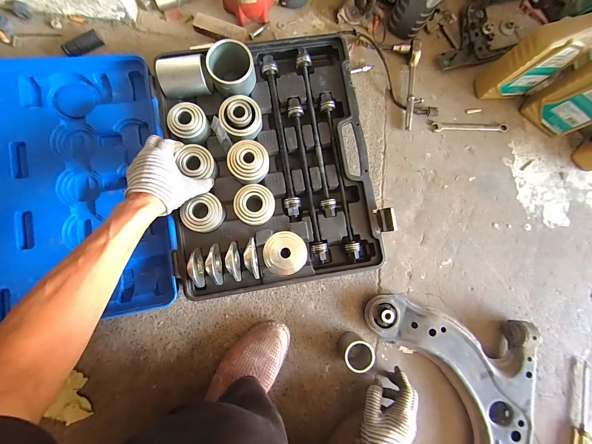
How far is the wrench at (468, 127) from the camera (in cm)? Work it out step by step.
Opposite edges: (430, 127), (507, 127)
Real size across the view ≈ 18.4 cm
Apparent size = 507 − 430 = 77 px
Focal length ≈ 250 px
Depth = focal length × real size ÷ apparent size = 250 × 18.4 ÷ 77 = 59.7 cm
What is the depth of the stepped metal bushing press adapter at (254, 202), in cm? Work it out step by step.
Opposite edges: (232, 204), (275, 204)
Real size across the view ≈ 8.2 cm
Apparent size = 275 − 232 = 43 px
Depth = focal length × real size ÷ apparent size = 250 × 8.2 ÷ 43 = 47.7 cm
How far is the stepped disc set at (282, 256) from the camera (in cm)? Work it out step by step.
Opposite edges: (262, 253), (307, 253)
Real size across the view ≈ 8.9 cm
Apparent size = 307 − 262 = 45 px
Depth = focal length × real size ÷ apparent size = 250 × 8.9 ÷ 45 = 49.4 cm
